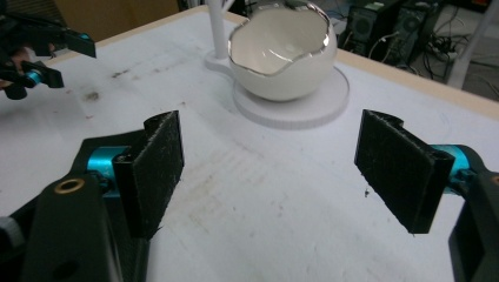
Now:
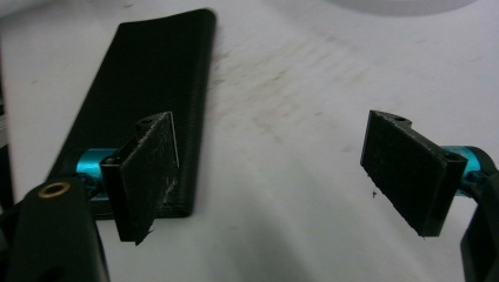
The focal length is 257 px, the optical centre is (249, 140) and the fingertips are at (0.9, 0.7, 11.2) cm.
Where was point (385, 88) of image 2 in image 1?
[278, 186]
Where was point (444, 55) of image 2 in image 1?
[315, 160]
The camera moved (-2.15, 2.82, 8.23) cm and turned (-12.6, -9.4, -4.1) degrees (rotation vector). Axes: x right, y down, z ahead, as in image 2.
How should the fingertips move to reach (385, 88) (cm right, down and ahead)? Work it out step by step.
Same point in image 1: (278, 186)
Lens distortion: small
Corrected for the turn = (278, 186) rotated by (12.6, 9.4, 4.1) degrees = (320, 133)
Shift in x = 320 - 385 = -65 px
Pixels from centre = 320 - 249 = 71 px
Depth = (focal length * move right - pixels from centre * move ahead) / shift = (257 * (-2.15) - 71 * 8.23) / (-65) = (-552.55 - 584.33) / (-65) = -1136.88 / (-65) = 17.5 cm
Right of the camera: about 9.4 cm
Down from the camera: about -3.6 cm
Offset = (right, down, depth) - fingertips = (9.4, -3.6, 17.5) - (0.9, 0.7, 11.2) = (8.5, -4.3, 6.3) cm
Would closing now pinch that exact spot? no
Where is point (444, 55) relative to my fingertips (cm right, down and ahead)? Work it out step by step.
Same point in image 1: (315, 160)
Lens distortion: small
Corrected for the turn = (315, 160) rotated by (12.6, 9.4, 4.1) degrees = (363, 109)
Shift in x = 363 - 444 = -81 px
Pixels from centre = 363 - 249 = 114 px
Depth = (focal length * move right - pixels from centre * move ahead) / shift = (257 * (-2.15) - 114 * 8.23) / (-81) = (-552.55 - 938.22) / (-81) = -1490.77 / (-81) = 18.4 cm
Right of the camera: about 14.1 cm
Down from the camera: about -6.2 cm
Offset = (right, down, depth) - fingertips = (14.1, -6.2, 18.4) - (0.9, 0.7, 11.2) = (13.2, -6.9, 7.2) cm
Would closing now pinch that exact spot? no
